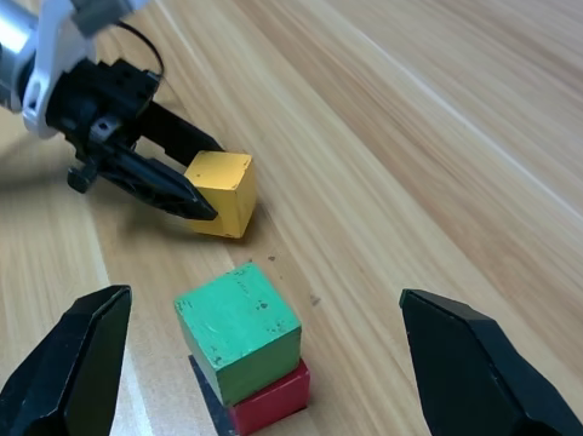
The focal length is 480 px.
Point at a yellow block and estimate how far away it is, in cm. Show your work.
Position in the image: (223, 175)
Endpoints: (220, 153), (220, 235)
Apparent size = 235 - 153 = 82 px
Physical size ≈ 5.3 cm
Distance from the camera = focal length · physical size / apparent size = 480 · 5.3 / 82 = 31.0 cm
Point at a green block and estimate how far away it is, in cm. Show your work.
Position in the image: (239, 326)
Endpoints: (213, 279), (271, 382)
Apparent size = √((271 - 213)² + (382 - 279)²) = 118 px
Physical size ≈ 5.3 cm
Distance from the camera = focal length · physical size / apparent size = 480 · 5.3 / 118 = 21.6 cm
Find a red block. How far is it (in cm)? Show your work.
Position in the image: (285, 396)
Endpoints: (236, 429), (310, 377)
Apparent size = √((310 - 236)² + (429 - 377)²) = 90 px
Physical size ≈ 4.4 cm
Distance from the camera = focal length · physical size / apparent size = 480 · 4.4 / 90 = 23.5 cm
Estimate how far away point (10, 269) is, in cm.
33.1
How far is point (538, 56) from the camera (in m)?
0.426
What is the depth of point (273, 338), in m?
0.192
